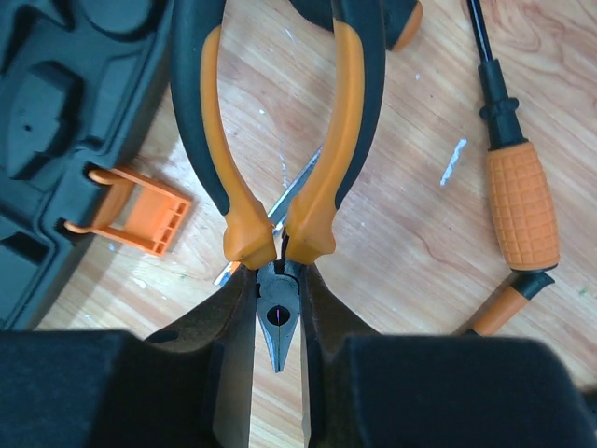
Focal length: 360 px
- Give the 3D distance separating the case at (65, 112) and the orange-and-black pliers at (246, 230). Use millimeters.
- approx. 120 mm
- Give the 3D distance separating the orange-handled screwdriver at (523, 201) and the spot at (543, 224). Use millimeters.
- approx. 14 mm
- Give the 3D distance separating the spot at (506, 54) and the spot at (168, 259). Use millimeters.
- approx. 209 mm
- Give the 3D distance separating the spot at (47, 76) and the spot at (52, 49). Use millimeters.
- approx. 16 mm
